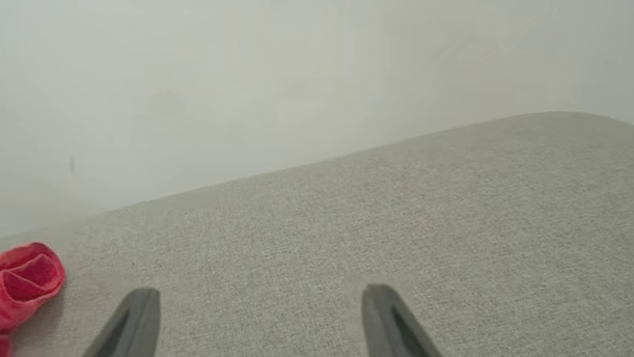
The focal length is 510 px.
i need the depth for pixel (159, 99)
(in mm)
Somewhere near 553 mm.
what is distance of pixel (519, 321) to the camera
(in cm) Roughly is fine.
It's roughly 21 cm from the lens.
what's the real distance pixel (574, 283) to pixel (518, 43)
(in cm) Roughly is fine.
44 cm or so.
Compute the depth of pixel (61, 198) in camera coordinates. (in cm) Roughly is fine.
About 56 cm from the camera.
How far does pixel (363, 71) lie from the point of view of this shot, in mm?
Roughly 588 mm from the viewpoint.
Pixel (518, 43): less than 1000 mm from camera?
Yep
